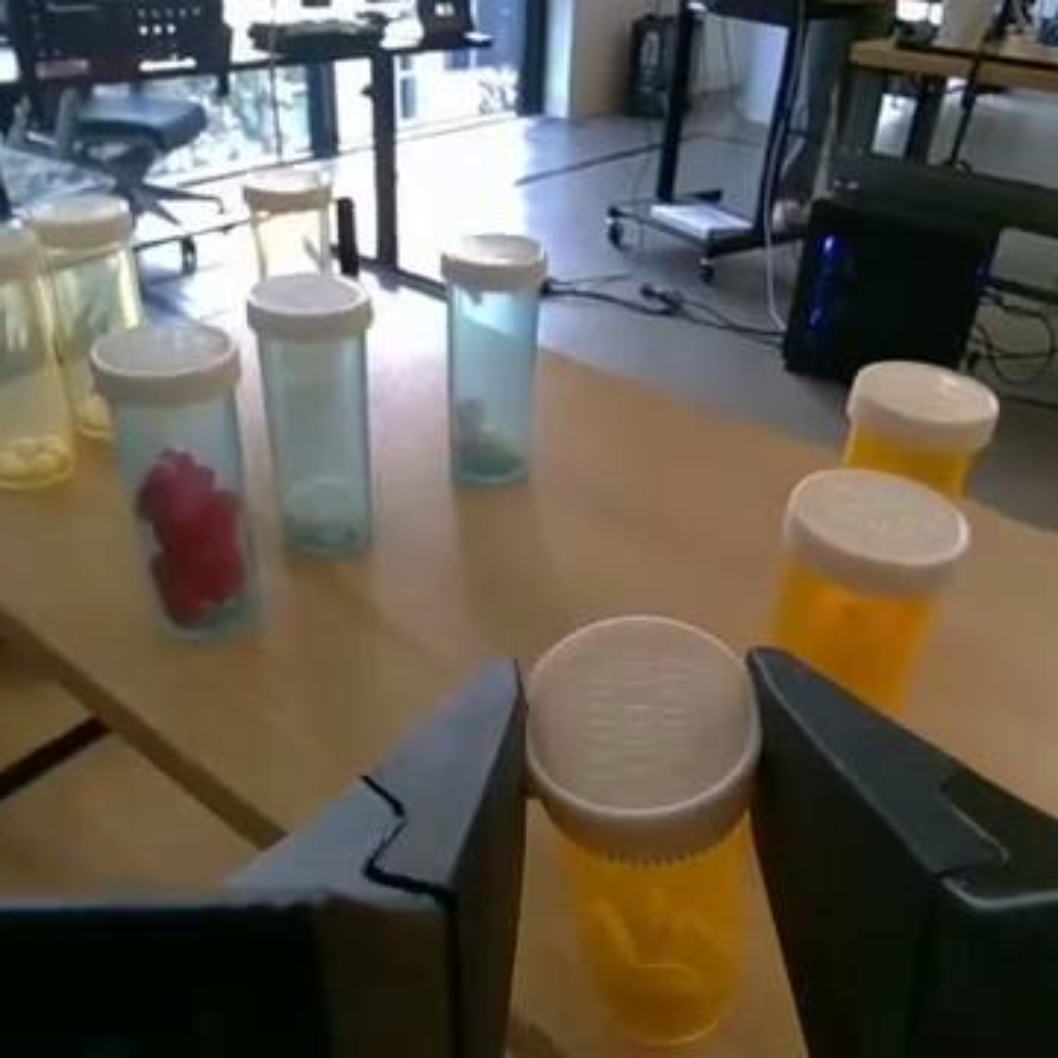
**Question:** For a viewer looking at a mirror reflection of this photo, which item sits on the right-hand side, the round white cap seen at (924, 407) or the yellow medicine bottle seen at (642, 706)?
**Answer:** the yellow medicine bottle

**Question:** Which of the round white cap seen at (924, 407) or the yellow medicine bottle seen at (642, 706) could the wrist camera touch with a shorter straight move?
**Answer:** the yellow medicine bottle

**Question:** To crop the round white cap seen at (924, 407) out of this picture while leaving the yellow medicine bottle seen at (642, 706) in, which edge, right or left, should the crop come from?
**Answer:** right

